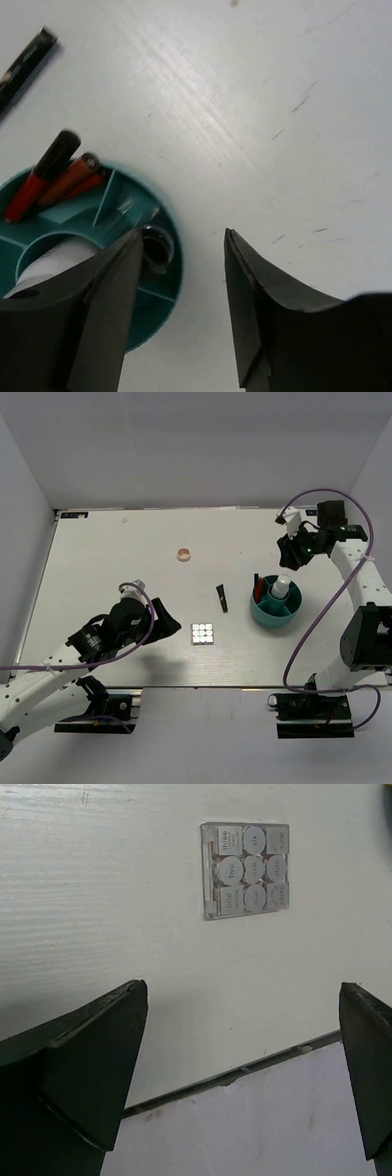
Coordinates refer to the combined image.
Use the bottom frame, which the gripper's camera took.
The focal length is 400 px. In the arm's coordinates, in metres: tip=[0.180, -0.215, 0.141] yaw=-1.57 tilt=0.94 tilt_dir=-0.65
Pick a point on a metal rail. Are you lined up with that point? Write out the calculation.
Metal rail: at (319, 1044)
Going straight down, the gripper lands at: (118, 943)
Gap right in the picture ≈ 0.186 m
Gap up in the picture ≈ -0.120 m
Picture right, in the arm's axes = (cos(yaw), sin(yaw)) = (cos(-1.57), sin(-1.57)) = (0.001, -1.000)
Picture up, in the arm's axes = (-sin(yaw), cos(yaw)) = (1.000, 0.001)
Move = gap right * picture right + gap up * picture up = 0.186 * (0.001, -1.000) + (-0.120) * (1.000, 0.001) = (-0.120, -0.186) m
Target = tip + move = (0.180, -0.215) + (-0.120, -0.186) = (0.060, -0.401) m
Length of the move = sqrt((-0.120)^2 + (-0.186)^2) = 0.221 m
Lined up (within 0.02 m)? 0.221 >= 0.02, so no
